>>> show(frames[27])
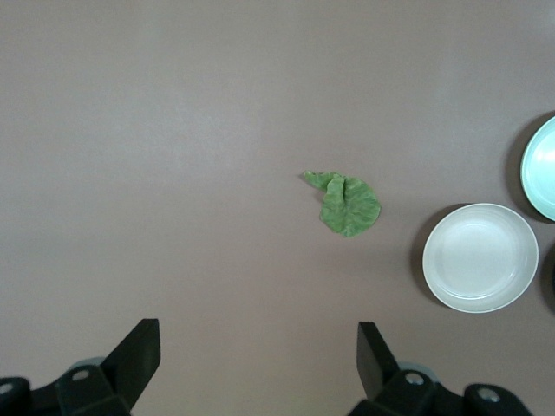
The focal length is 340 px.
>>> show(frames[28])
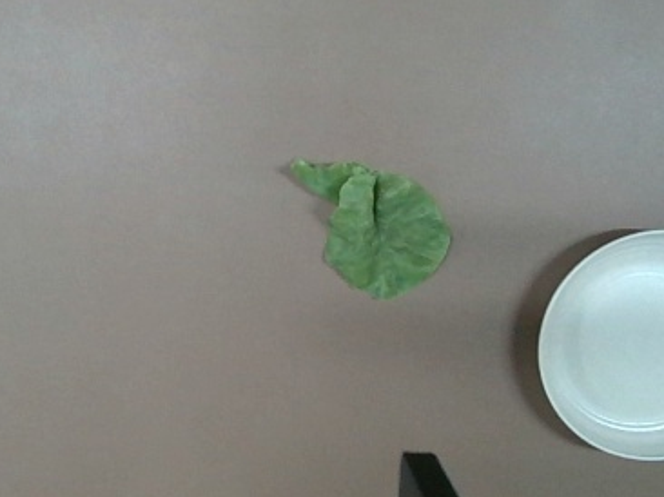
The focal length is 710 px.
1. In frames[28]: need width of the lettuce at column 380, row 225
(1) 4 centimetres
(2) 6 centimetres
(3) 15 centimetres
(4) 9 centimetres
4
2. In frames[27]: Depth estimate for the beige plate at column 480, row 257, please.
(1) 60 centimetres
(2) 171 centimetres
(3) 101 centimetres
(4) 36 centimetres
1
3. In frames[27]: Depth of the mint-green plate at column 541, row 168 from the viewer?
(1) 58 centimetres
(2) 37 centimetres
1
